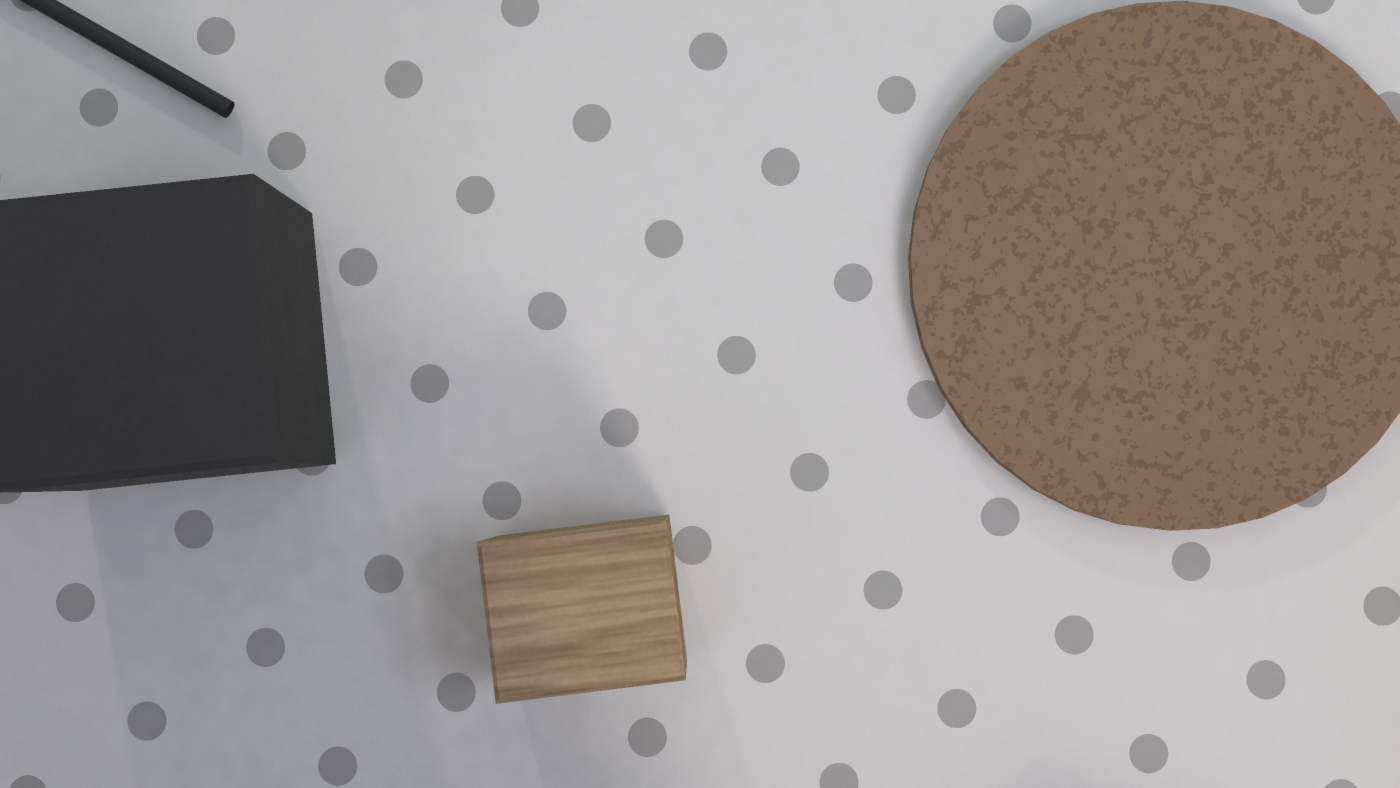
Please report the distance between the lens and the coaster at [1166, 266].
30 centimeters
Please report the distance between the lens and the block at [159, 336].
26 centimeters
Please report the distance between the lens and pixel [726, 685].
30 centimeters
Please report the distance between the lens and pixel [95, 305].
26 centimeters
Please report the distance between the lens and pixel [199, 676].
30 centimeters
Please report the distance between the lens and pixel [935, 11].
30 centimeters
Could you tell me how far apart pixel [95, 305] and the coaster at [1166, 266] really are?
17 centimeters
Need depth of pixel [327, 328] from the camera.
30 centimeters
